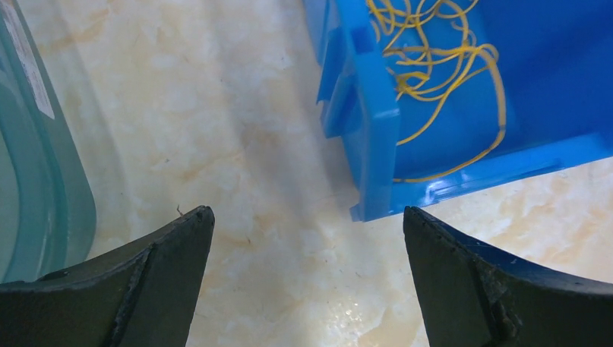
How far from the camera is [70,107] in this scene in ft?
0.739

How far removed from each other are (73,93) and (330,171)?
0.616 ft

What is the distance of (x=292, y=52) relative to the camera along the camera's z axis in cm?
23.9

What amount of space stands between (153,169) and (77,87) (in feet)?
0.267

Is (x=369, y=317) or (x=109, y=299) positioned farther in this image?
(x=369, y=317)

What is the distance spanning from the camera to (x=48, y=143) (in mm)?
153

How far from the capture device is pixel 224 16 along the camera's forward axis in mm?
242

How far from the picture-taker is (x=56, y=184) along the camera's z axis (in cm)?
14.1

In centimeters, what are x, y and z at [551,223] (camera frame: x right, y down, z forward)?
(17.1, 3.5, 22.6)

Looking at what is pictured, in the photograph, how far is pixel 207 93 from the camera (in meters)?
0.231

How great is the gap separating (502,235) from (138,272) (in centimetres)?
22.6

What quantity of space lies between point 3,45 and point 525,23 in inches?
11.81

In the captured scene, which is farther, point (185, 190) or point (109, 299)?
point (185, 190)

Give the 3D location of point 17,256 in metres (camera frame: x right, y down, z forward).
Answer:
(-0.116, 0.033, 0.130)

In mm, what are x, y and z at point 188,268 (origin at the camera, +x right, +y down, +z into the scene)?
(-43, 35, 119)

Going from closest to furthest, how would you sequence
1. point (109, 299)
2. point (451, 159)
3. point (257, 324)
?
1. point (109, 299)
2. point (257, 324)
3. point (451, 159)

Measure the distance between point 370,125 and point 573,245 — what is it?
8.02 inches

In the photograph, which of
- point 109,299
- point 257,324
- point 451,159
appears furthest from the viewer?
point 451,159

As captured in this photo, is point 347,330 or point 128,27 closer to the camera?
point 347,330

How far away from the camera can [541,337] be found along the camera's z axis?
60 millimetres

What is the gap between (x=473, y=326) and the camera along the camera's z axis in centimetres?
8.5

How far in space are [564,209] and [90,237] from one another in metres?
0.320

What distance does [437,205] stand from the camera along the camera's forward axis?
0.224m
